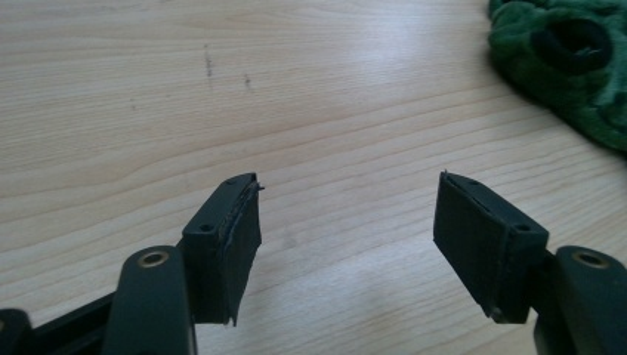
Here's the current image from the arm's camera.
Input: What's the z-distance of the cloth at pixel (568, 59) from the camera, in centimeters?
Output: The camera is separated from the cloth at pixel (568, 59) by 16.8 centimeters.
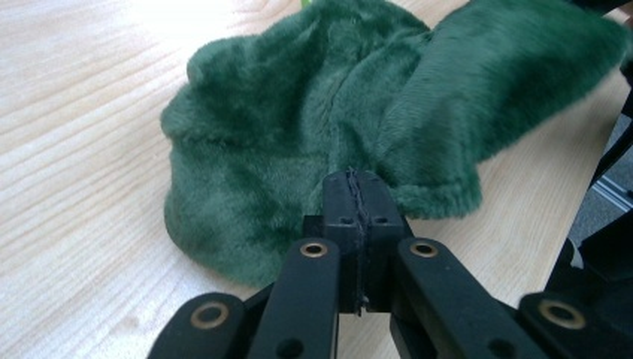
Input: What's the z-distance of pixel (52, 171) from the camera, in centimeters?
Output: The camera is separated from pixel (52, 171) by 15.3 centimeters.
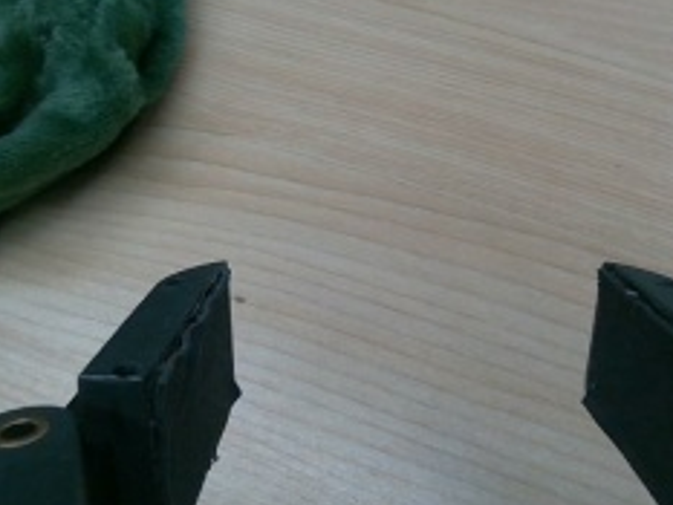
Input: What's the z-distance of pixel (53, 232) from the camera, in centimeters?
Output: The camera is separated from pixel (53, 232) by 18.7 centimeters.
